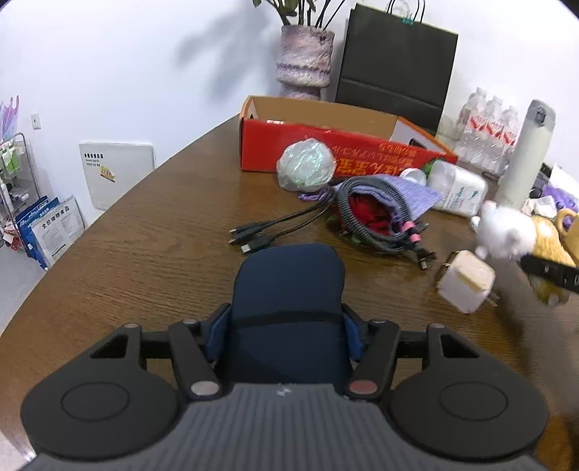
Left/right direction to push the white bottle to the dark blue soft case @ x=288, y=286: left.
Compared with the purple pouch, the foil ball sits to the left in the photo.
Answer: to be horizontally centred in the photo, the white charger cube @ x=467, y=286 moves left.
Along the camera's depth axis, the white charger cube @ x=467, y=286 relative to the white bottle is closer.
Pushing the white bottle to the dark blue soft case @ x=288, y=286 moves it, in depth from the camera, closer
